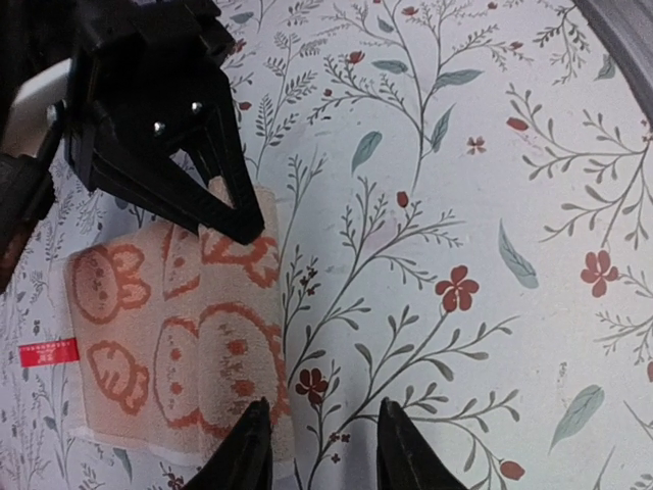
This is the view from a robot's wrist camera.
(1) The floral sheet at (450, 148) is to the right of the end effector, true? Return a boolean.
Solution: True
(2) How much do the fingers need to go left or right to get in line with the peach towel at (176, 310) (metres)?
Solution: 0.070 m to the left, approximately.
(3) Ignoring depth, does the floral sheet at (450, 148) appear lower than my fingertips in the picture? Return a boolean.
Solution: False.
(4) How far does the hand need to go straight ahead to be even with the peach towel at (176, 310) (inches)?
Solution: About 2.3 in along the axis.
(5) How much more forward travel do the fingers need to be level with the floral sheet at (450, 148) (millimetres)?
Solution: The floral sheet at (450, 148) is 97 mm ahead.
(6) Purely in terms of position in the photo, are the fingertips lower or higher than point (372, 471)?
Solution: The fingertips are higher in the photo.
